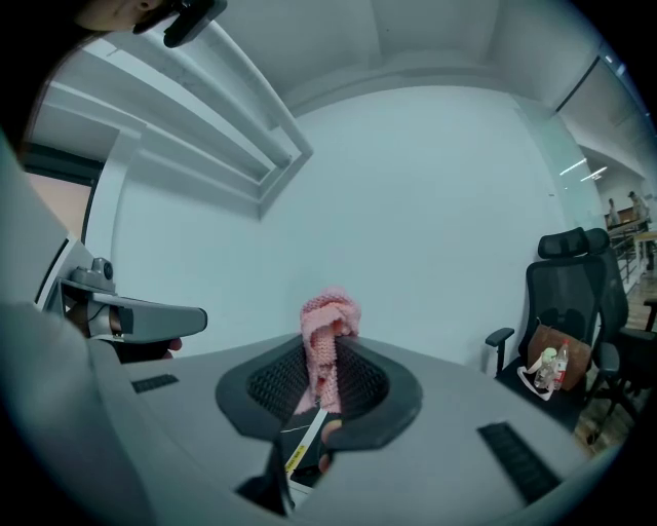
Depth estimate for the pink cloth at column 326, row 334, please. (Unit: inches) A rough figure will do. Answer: 4 in
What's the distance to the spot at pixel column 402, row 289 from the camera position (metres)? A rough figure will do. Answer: 0.83 m
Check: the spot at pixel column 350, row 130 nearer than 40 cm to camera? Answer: no
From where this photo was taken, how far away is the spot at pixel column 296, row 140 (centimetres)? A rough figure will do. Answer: 91 cm
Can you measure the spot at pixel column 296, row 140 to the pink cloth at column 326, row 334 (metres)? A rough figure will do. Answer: 1.20 m
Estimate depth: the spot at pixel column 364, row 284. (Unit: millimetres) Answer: 905 mm
